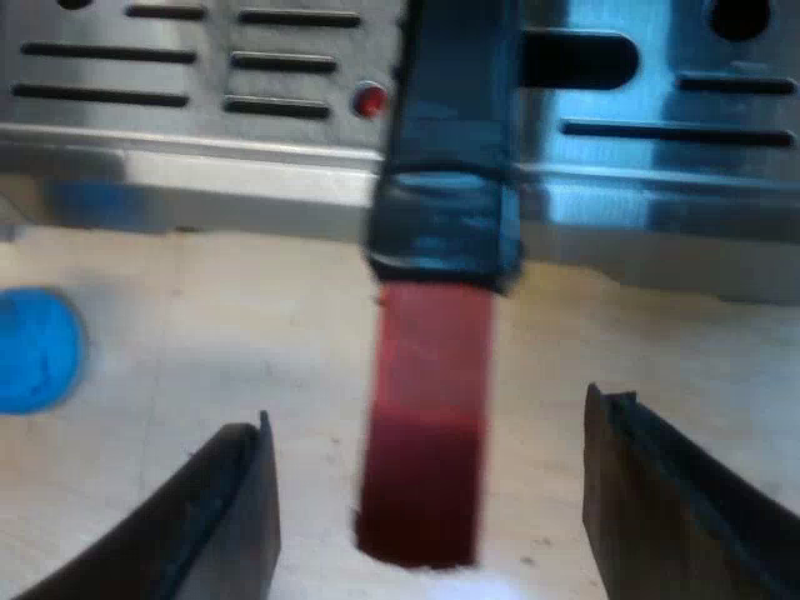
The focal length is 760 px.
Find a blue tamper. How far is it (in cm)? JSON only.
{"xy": [31, 350], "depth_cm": 28.7}
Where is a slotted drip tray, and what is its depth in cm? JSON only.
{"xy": [188, 75], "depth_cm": 26.1}
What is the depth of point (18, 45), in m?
0.276
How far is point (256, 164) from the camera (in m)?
0.249
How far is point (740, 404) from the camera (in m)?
0.261
